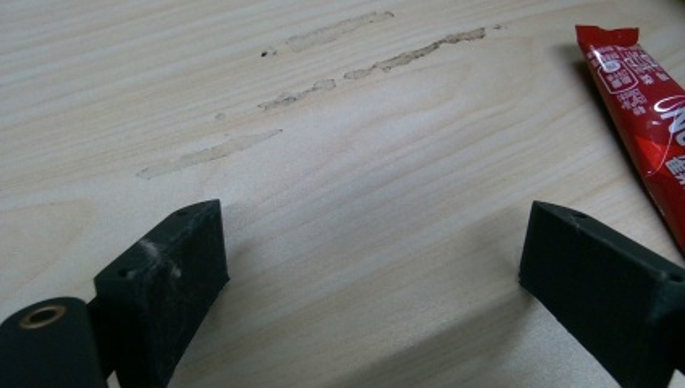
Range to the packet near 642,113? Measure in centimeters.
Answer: 10.9 centimeters
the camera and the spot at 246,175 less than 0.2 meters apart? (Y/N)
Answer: Y
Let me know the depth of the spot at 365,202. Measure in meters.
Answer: 0.109 meters
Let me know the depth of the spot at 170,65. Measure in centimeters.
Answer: 13.2 centimeters
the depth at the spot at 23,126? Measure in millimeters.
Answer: 122 millimeters
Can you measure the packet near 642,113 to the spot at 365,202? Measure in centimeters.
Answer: 9.1 centimeters
